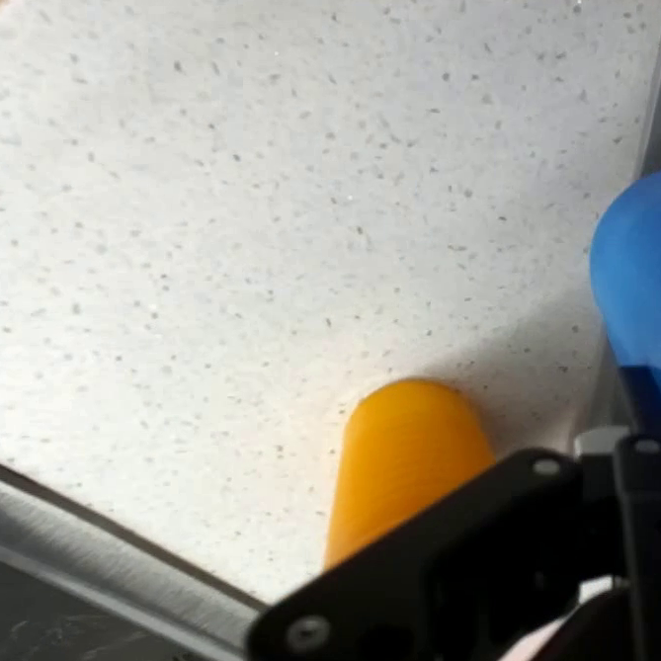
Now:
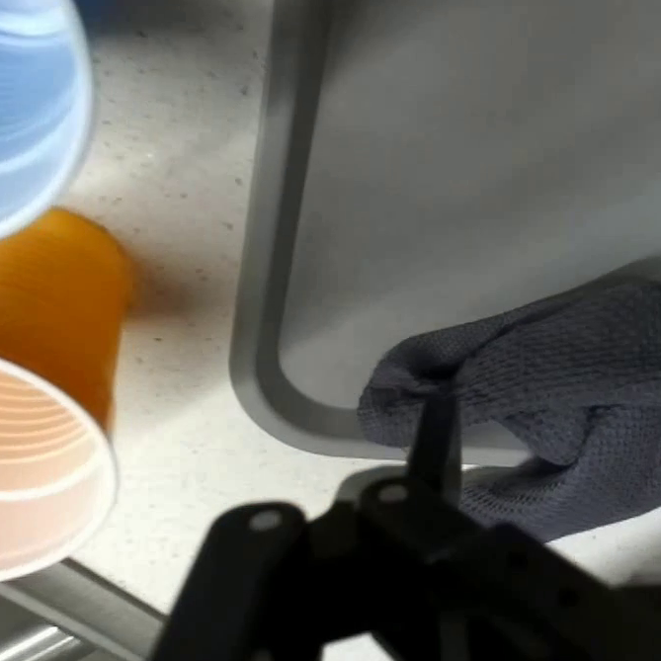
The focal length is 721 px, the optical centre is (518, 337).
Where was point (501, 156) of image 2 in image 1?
out of view
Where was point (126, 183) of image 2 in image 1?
[480, 348]
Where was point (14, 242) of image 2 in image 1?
[426, 431]
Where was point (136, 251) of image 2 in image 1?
[483, 406]
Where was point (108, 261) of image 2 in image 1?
[474, 424]
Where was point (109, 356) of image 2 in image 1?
hidden
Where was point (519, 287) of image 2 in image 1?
out of view
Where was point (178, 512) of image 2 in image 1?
hidden
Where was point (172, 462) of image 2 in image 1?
hidden
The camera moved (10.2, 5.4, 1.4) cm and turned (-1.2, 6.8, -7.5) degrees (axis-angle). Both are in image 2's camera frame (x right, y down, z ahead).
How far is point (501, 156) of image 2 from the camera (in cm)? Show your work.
Same point in image 1: out of view, so can't triangulate
Depth by eye ≈ 30.9 cm
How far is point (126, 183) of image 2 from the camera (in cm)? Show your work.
Same point in image 1: (480, 348)
Lens distortion: small
Corrected for the turn = (480, 348) rotated by (1.2, -6.8, 7.5) degrees = (393, 322)
Shift in x = 393 - 126 = 267 px
Pixels from centre = 393 - 518 = -125 px
Depth = (focal length · move right - pixels from centre · move ahead) / shift = (721 · 10.2 - (-125) · 1.4) / 267 = (7354.2 - (-175)) / 267 = 7529.2 / 267 = 28.2 cm
